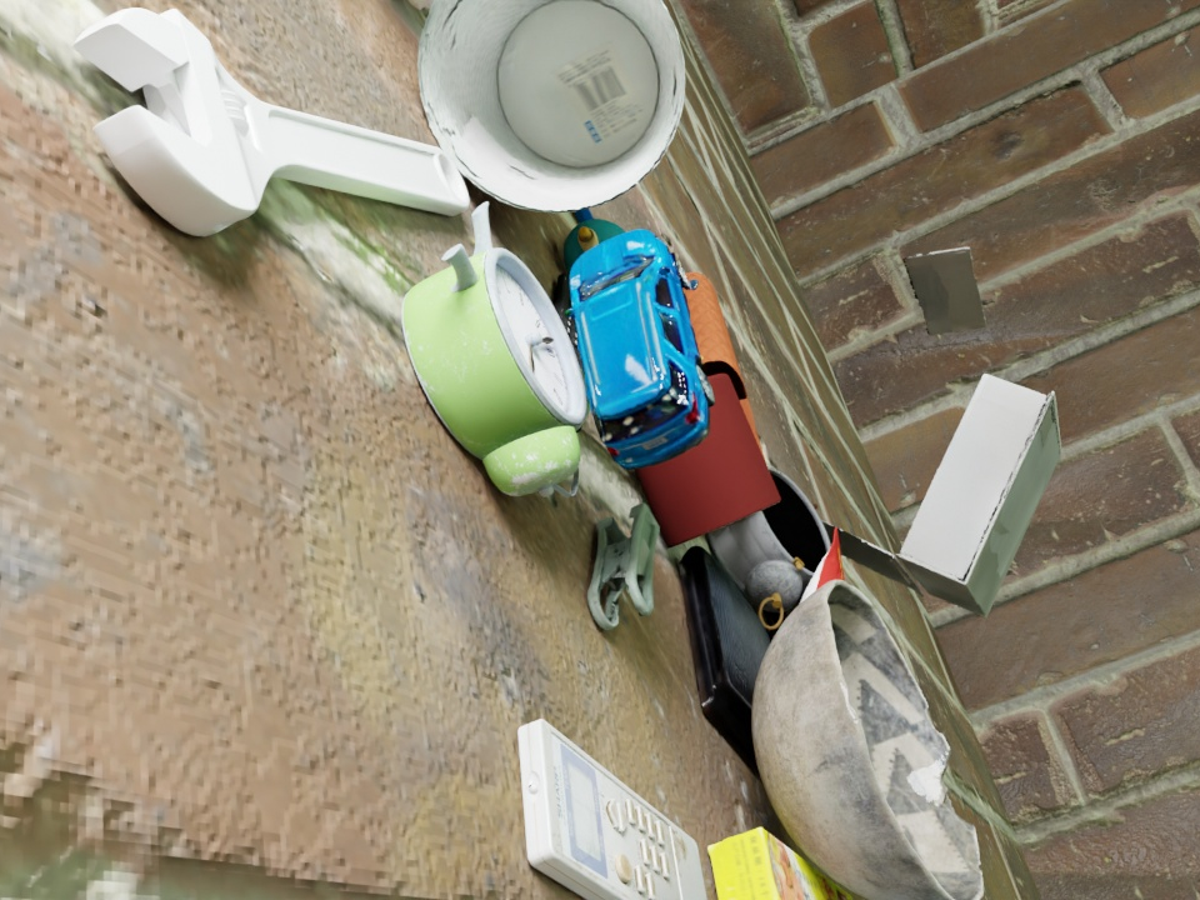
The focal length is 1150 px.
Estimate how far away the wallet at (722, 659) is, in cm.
67.7
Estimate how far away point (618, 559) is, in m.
0.53
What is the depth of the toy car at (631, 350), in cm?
49.3
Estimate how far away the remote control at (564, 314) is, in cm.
63.7
